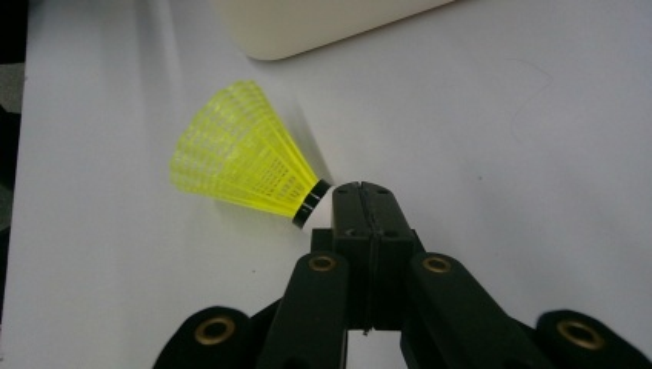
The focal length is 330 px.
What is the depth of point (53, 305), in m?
0.173
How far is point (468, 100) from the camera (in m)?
0.196
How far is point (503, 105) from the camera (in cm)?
19.2
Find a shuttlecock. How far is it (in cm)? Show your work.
Pixel: (239, 157)
Edge pixels: (187, 126), (309, 164)
Apparent size = sqrt((309 - 187)^2 + (164 - 126)^2) = 128 px
True size ≈ 5.9 cm
Distance from the camera = focal length * true size / apparent size = 330 * 5.9 / 128 = 15.2 cm
